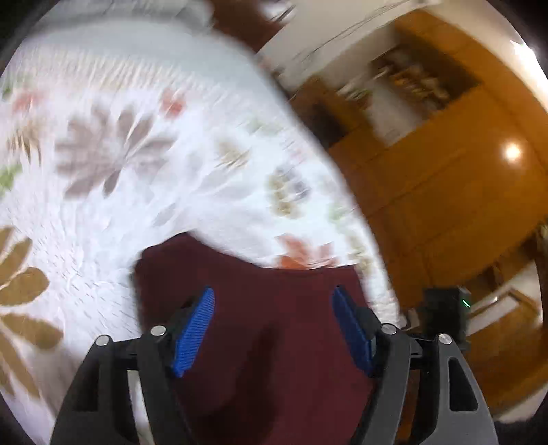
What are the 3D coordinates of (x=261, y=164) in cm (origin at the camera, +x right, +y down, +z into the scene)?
(-2.1, -12.6, 37.1)

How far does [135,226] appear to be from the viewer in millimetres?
169

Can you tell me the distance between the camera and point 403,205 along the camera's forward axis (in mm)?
1238

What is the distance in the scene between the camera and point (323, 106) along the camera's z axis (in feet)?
5.431

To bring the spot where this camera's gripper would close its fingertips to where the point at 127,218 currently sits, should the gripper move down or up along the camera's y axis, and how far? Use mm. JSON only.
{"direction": "up", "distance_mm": 48}

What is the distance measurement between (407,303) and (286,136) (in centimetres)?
134.1

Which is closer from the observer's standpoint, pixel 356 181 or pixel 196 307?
pixel 196 307

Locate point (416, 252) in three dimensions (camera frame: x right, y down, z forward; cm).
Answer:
(96.5, 13.4, 117.6)

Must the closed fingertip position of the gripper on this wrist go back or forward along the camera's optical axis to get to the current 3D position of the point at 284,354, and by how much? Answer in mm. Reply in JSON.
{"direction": "forward", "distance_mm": 54}

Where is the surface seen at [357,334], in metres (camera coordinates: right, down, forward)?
(0.037, 0.046, 0.081)

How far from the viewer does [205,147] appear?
289mm

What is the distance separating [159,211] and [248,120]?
346 millimetres

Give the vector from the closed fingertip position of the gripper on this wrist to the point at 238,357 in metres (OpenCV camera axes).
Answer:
(-0.030, 0.074, 0.027)

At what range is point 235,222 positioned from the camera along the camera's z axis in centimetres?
26.3

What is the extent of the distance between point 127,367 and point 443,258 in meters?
1.540

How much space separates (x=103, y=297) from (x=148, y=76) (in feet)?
1.423

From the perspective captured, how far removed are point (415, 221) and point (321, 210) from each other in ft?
3.721

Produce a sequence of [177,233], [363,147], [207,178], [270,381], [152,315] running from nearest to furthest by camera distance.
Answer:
1. [152,315]
2. [270,381]
3. [177,233]
4. [207,178]
5. [363,147]

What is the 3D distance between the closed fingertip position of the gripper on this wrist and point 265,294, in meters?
0.093

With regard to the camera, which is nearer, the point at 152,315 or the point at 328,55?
the point at 152,315

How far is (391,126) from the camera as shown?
69.62 inches

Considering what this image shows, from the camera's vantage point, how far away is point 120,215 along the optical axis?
0.161 m

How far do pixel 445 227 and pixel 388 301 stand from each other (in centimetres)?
103.6

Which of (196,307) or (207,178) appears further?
(207,178)

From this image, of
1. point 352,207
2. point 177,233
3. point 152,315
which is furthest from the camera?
point 352,207

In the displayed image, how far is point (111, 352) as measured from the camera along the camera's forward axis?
58 millimetres

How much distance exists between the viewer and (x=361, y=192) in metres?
1.442
